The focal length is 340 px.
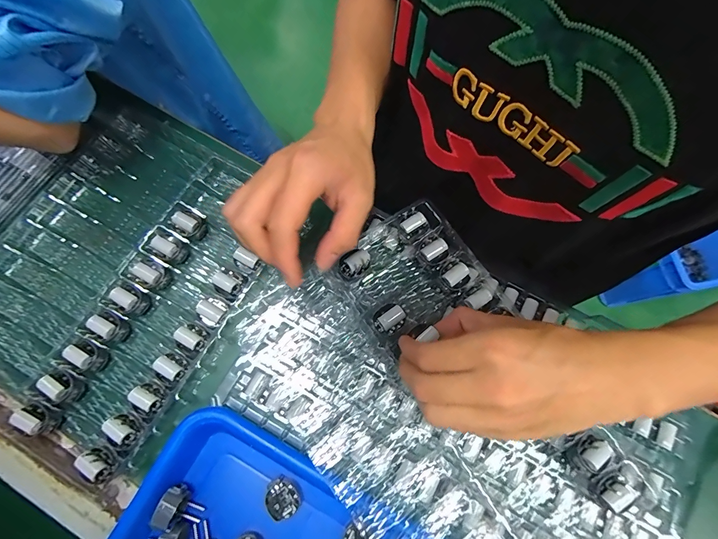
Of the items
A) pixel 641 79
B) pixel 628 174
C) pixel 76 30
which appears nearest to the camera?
pixel 641 79

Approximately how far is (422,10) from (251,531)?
1.283 ft

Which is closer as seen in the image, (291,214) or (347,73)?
(291,214)

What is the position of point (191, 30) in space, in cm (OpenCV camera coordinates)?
(-23.1, -32.8, 47.2)

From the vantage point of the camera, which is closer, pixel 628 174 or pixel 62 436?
pixel 628 174

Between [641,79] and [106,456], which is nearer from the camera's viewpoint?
[641,79]

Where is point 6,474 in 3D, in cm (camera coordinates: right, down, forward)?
(-28.5, 16.6, 27.7)

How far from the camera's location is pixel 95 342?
0.288 meters

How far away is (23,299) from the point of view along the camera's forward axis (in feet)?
1.013

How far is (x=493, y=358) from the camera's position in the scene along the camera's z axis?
0.650 feet

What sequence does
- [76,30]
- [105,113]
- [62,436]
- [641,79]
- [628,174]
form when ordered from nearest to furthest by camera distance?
[641,79], [628,174], [76,30], [62,436], [105,113]

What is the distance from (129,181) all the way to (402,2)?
29.5 centimetres

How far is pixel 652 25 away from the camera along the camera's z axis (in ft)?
0.749

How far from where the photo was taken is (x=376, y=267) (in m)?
0.310

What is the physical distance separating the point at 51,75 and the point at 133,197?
0.111 meters

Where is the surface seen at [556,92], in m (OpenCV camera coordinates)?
(0.115, -0.103, 0.199)

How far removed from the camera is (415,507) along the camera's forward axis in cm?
25.4

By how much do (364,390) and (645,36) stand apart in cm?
32.1

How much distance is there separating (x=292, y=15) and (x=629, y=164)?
1.906m

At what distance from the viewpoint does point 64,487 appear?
275mm

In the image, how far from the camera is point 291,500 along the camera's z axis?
0.263m

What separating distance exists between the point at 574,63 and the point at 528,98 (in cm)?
3.1

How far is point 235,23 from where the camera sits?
1.506 meters
